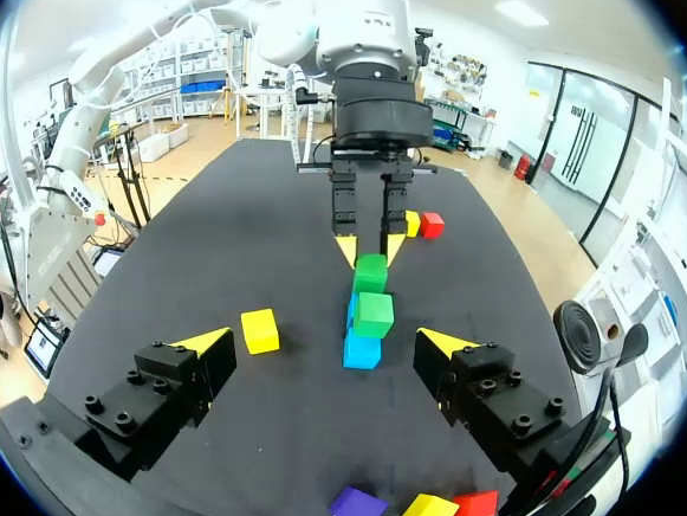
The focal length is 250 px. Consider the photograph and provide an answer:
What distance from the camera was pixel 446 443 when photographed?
0.173 meters

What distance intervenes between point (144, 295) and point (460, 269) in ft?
1.440

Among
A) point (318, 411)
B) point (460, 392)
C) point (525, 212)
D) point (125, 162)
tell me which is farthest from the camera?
point (525, 212)

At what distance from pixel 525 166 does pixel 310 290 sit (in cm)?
473.3

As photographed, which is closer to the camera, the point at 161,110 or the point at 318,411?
the point at 318,411

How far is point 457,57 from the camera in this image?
9.526 ft

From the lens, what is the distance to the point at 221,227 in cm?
34.2

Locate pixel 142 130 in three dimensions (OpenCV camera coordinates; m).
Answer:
(-3.311, -2.059, 2.712)

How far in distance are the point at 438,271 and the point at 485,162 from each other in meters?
4.328

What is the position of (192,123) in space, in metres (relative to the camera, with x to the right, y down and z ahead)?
(-2.516, -2.217, 3.162)

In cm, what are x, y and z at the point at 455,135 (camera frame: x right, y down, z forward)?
(194.0, -205.4, 358.5)

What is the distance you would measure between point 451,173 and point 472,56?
4340 mm

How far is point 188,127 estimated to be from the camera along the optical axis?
9.892 feet

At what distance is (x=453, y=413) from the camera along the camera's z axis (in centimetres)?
6.9

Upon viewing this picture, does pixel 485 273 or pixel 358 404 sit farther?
pixel 485 273

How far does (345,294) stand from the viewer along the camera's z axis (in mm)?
293

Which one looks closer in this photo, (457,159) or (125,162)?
(125,162)

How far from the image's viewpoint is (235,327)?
9.27 inches

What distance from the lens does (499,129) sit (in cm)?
366.5

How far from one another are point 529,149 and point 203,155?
16.937ft

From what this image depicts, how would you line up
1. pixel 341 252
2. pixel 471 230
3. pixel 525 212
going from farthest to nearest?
pixel 525 212
pixel 471 230
pixel 341 252

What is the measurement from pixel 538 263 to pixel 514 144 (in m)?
3.385

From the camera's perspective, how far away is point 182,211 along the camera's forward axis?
14.00 inches
